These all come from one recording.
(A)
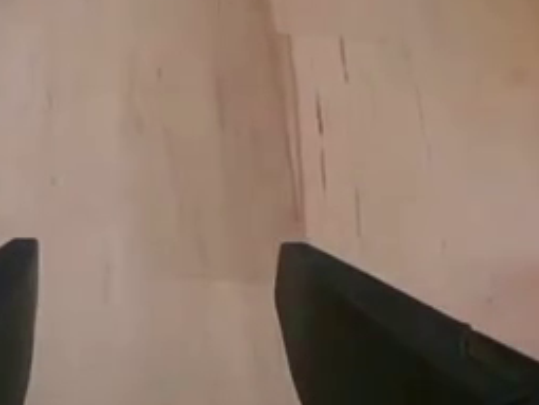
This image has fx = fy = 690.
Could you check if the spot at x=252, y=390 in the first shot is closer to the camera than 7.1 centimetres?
no
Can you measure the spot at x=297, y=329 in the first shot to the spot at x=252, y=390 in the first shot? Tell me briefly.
It comes to 6.8 centimetres.
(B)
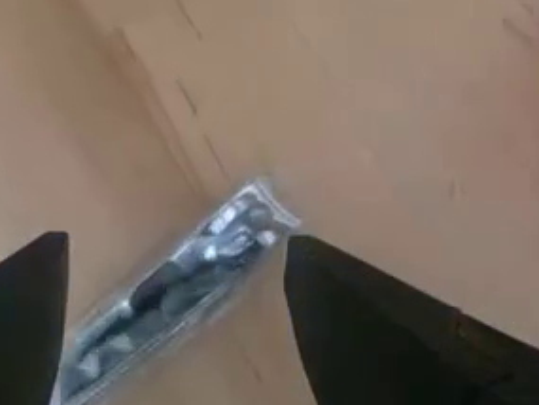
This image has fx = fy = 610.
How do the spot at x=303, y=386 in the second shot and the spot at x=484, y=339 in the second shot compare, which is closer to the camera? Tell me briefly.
I'd say the spot at x=484, y=339 in the second shot.
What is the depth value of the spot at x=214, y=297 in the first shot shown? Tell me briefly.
Approximately 16.7 centimetres.
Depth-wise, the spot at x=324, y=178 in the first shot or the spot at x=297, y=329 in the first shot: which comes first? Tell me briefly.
The nearer one is the spot at x=297, y=329 in the first shot.
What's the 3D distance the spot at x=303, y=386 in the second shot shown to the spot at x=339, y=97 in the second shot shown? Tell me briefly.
They're about 6.8 centimetres apart.
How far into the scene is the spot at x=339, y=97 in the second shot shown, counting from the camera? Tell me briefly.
I'd say 15.5 centimetres.
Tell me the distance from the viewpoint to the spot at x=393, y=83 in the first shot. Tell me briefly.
Close to 21.1 centimetres.
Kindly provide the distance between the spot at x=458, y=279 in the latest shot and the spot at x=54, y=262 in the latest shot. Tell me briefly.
About 9.6 centimetres apart.
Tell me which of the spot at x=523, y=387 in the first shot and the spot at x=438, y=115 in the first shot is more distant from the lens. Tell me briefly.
I'd go with the spot at x=438, y=115 in the first shot.
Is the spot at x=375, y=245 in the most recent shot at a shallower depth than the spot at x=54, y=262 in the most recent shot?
no
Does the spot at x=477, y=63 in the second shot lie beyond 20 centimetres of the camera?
no
